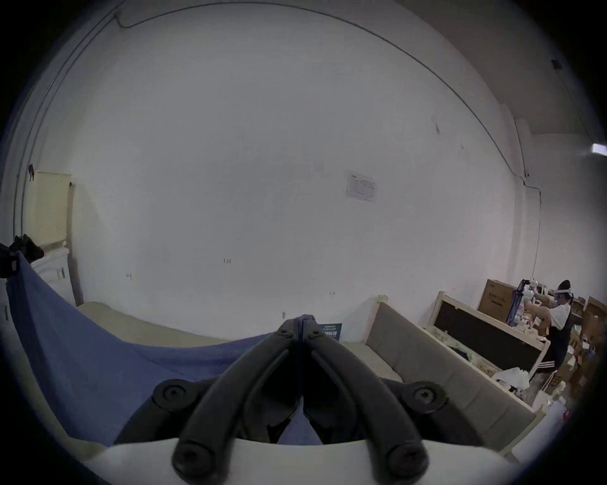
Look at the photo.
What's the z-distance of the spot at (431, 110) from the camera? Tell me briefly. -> The spot at (431, 110) appears at a camera distance of 1.004 m.
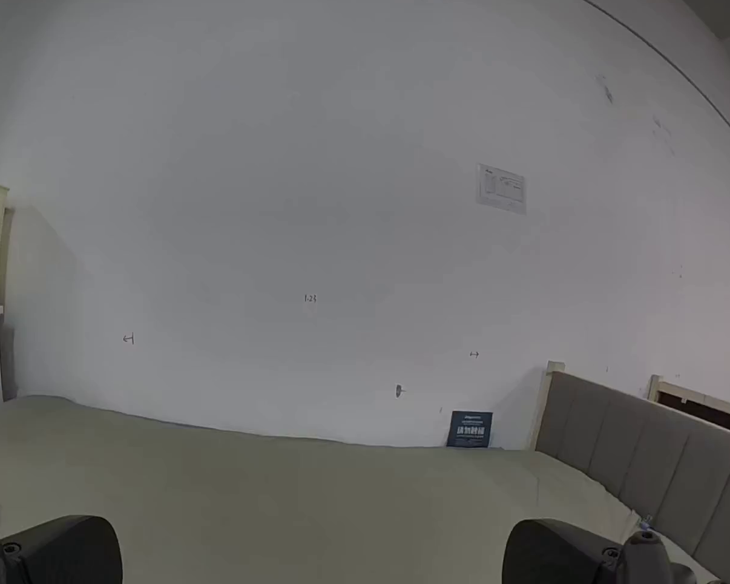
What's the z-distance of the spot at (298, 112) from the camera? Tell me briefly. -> The spot at (298, 112) appears at a camera distance of 1.150 m.
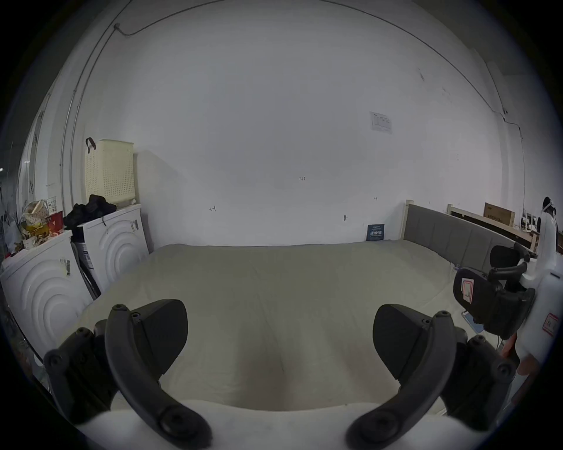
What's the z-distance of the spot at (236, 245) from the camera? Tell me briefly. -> The spot at (236, 245) appears at a camera distance of 1.215 m.
